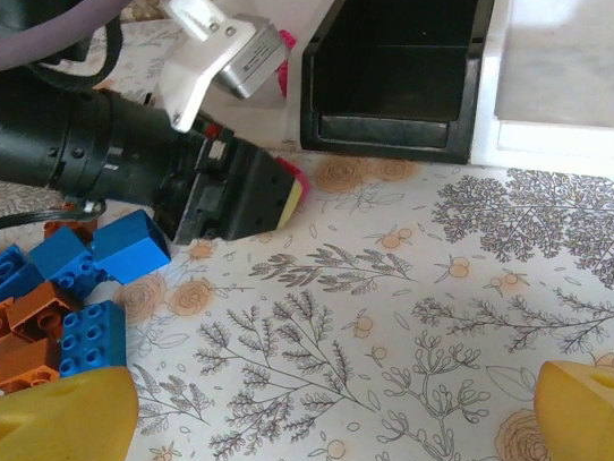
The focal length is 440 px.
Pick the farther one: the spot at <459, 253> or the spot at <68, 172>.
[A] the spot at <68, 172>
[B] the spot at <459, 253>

B

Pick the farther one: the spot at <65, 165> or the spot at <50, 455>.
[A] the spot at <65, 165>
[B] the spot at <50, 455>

A

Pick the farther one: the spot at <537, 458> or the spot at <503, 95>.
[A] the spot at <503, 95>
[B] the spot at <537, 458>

A

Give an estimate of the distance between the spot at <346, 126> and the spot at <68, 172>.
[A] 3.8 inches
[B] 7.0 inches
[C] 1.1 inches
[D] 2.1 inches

B

